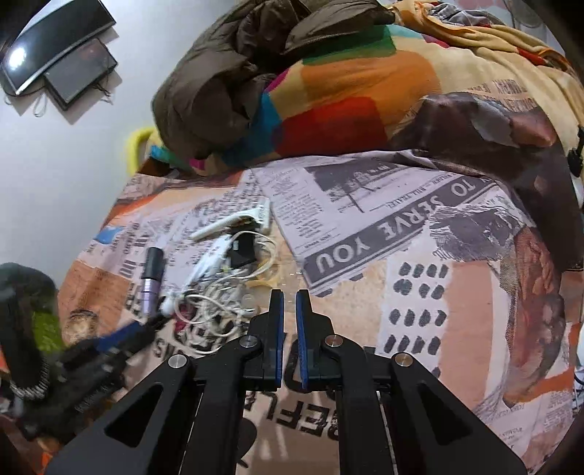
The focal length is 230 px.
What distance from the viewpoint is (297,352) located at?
147mm

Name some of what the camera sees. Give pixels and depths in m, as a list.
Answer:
- small black card (242,250): 0.207 m

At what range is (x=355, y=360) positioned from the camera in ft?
0.207

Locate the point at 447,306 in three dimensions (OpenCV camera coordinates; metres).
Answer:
(0.110, 0.044, 0.118)

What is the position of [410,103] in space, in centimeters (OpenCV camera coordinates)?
(15.0, -16.5, 20.1)

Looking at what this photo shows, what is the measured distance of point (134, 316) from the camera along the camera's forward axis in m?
0.241

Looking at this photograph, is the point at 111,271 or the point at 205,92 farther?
the point at 111,271

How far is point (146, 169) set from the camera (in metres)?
0.604

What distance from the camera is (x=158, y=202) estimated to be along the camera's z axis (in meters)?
0.380

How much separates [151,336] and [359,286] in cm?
18.3

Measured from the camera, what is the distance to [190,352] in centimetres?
18.0

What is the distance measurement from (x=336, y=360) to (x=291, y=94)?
32.5 cm

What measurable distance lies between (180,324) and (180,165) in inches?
19.40

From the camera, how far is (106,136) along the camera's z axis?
32.65 inches

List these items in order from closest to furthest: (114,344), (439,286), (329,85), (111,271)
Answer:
(439,286), (114,344), (329,85), (111,271)

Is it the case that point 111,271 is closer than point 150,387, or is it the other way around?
point 150,387

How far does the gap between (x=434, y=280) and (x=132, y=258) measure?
41.2cm

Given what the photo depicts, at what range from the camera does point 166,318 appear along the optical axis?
0.212 m
